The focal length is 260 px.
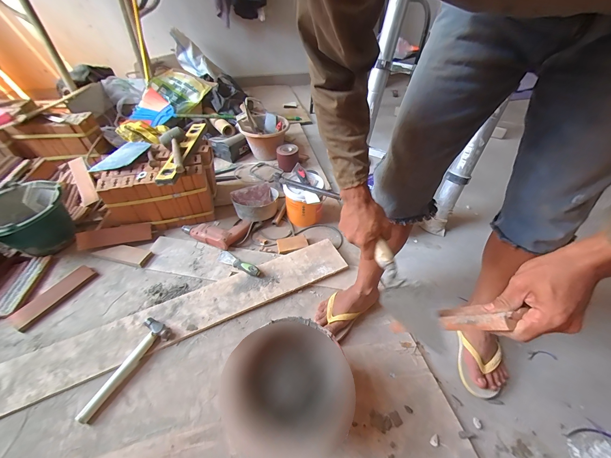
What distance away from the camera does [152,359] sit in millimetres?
707

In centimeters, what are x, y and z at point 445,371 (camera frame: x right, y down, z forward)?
(37.7, 38.2, 70.5)

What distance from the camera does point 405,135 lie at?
1.640 ft

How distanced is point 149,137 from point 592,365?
6.051 feet

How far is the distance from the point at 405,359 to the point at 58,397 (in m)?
0.885

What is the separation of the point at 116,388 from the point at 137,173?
66.0 centimetres

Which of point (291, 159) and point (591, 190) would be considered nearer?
point (591, 190)

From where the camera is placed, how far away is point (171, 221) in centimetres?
102.2

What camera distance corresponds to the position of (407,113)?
1.611 ft

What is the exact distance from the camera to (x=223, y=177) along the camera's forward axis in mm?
1283

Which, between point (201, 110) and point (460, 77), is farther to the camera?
point (201, 110)

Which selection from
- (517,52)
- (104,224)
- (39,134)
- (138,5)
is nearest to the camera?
(517,52)

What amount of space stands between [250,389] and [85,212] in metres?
1.014

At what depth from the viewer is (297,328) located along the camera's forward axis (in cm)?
61.4

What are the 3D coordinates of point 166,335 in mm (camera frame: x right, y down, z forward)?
(-390, 299, 735)

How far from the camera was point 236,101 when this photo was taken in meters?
1.555

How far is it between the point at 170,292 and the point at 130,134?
32.68 inches

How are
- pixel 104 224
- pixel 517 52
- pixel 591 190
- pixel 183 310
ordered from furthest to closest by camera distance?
1. pixel 104 224
2. pixel 183 310
3. pixel 591 190
4. pixel 517 52

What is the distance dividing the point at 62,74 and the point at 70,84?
77mm

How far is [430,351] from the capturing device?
2.428 feet

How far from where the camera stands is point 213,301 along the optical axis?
0.821 metres

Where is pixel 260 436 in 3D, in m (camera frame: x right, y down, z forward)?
(-0.090, 0.412, 0.521)

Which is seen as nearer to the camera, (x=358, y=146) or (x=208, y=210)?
(x=358, y=146)
